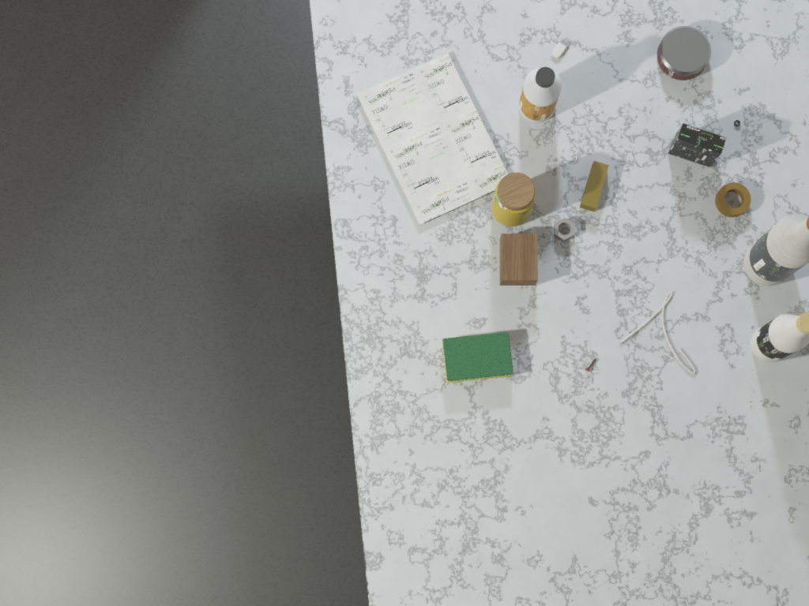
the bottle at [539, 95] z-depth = 2.24m
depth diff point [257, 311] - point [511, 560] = 0.77m
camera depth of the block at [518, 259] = 2.26m
